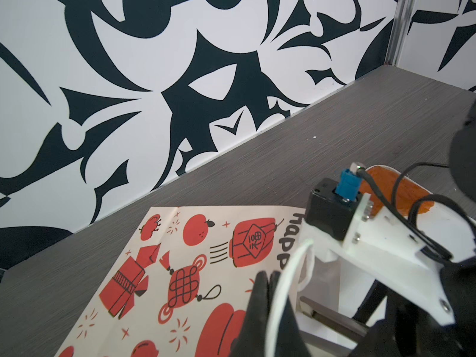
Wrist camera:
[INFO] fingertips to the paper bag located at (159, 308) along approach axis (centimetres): 12.7
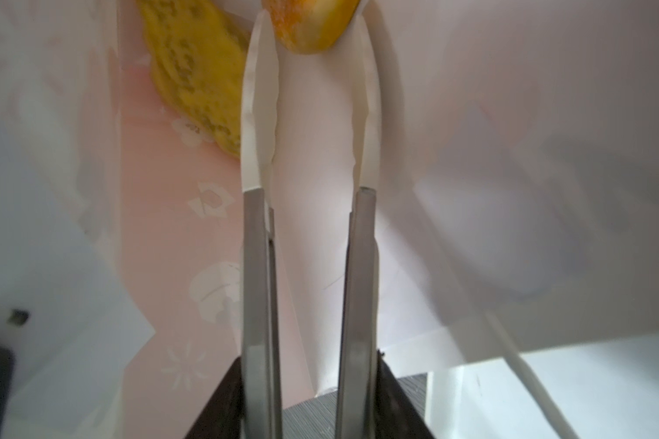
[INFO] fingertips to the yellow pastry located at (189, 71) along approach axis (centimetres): 14.0
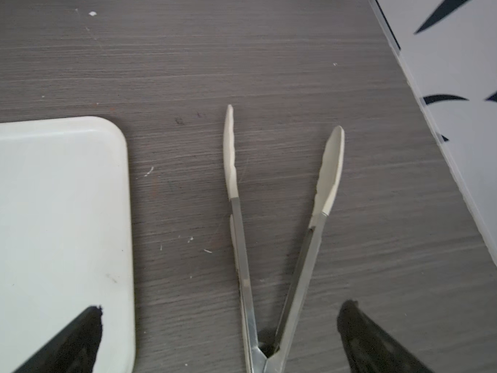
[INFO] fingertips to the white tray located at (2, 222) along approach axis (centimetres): 10.5
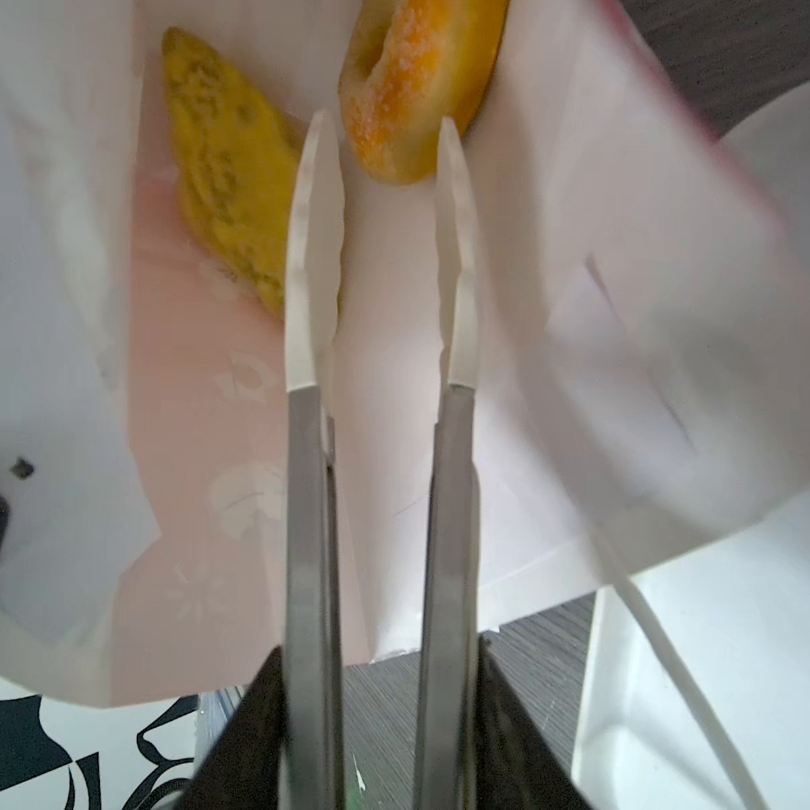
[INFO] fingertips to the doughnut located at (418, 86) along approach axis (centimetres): 9.6
